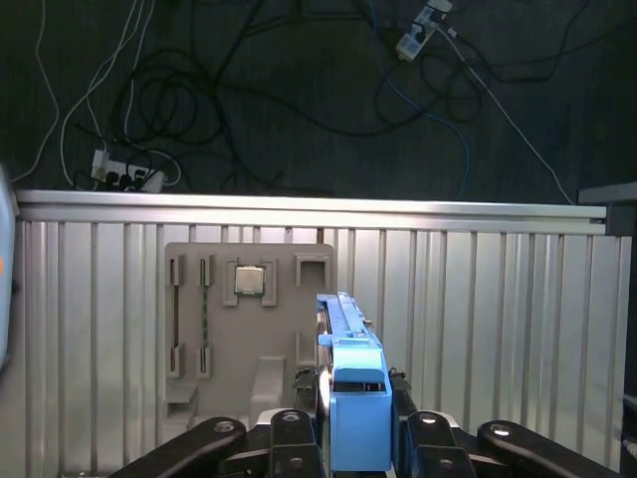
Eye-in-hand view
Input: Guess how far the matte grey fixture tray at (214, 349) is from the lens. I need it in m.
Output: About 0.49 m
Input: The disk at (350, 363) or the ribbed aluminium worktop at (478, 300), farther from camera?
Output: The ribbed aluminium worktop
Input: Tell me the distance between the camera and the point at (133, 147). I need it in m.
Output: About 1.29 m
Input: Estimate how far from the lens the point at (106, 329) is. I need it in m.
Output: About 0.49 m
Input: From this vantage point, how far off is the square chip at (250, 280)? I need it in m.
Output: About 0.47 m
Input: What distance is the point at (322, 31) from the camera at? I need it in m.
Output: About 1.30 m
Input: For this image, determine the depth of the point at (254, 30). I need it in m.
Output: About 1.29 m
